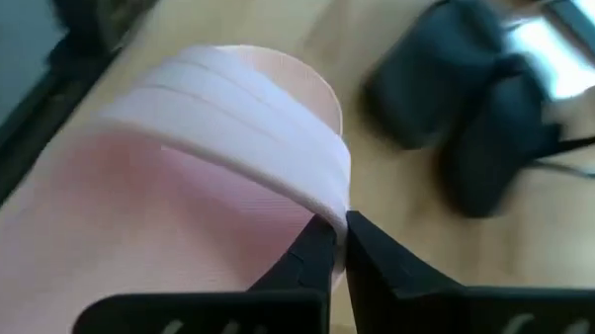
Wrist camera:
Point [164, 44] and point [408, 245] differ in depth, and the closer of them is point [164, 44].
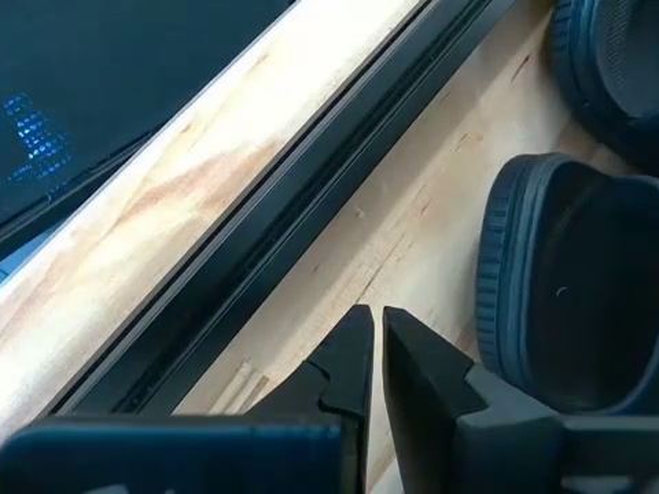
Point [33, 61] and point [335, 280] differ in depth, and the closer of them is point [335, 280].
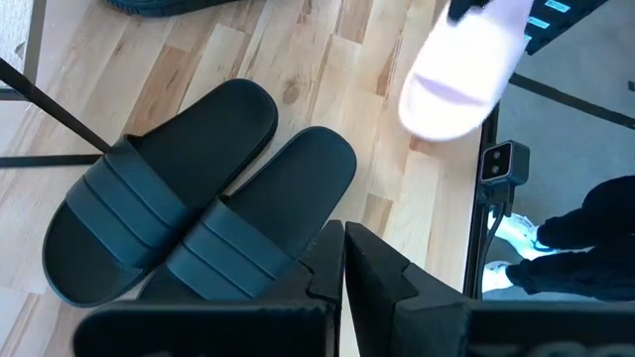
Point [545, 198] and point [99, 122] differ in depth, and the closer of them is point [99, 122].
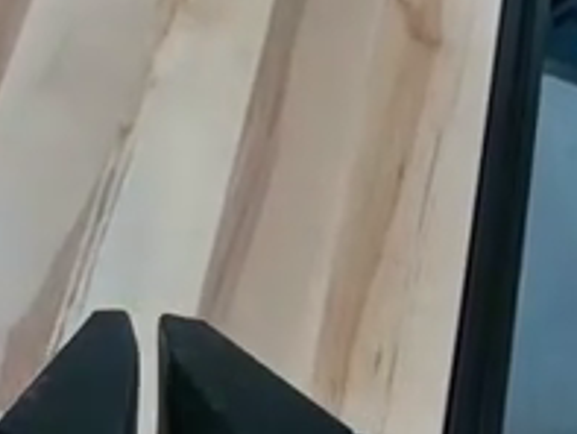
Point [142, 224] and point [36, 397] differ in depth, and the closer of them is point [36, 397].
